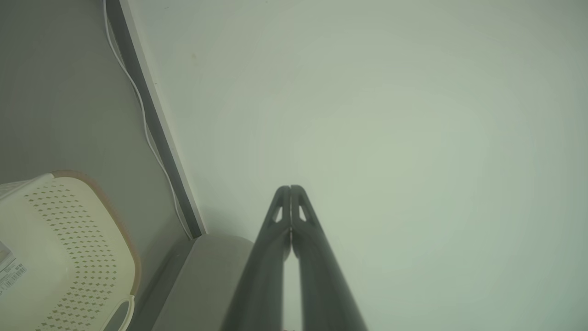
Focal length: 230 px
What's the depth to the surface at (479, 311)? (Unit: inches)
44.5 inches.
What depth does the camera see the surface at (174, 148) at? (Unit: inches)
30.9 inches.
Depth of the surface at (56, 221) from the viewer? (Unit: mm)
403 millimeters.
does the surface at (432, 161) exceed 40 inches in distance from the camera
No.
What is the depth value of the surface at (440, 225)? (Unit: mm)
881 millimeters.
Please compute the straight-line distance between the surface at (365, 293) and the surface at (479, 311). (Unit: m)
0.617 meters.
